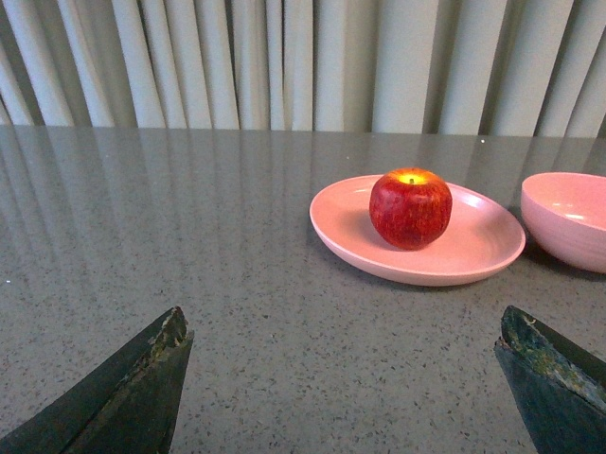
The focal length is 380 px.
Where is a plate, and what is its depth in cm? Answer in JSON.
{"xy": [483, 238], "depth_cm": 36.0}
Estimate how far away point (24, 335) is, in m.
0.252
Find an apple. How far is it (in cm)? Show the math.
Position in the image: (411, 199)
Edges: (410, 167), (410, 250)
Size in the image = 250 - 167 = 83 px
True size ≈ 7.4 cm
Distance from the camera = focal length · true size / size in the image = 380 · 7.4 / 83 = 33.9 cm
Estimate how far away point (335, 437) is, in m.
0.194
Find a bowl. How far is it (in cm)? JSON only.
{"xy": [562, 202], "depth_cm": 38.2}
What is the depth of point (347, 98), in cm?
70.1
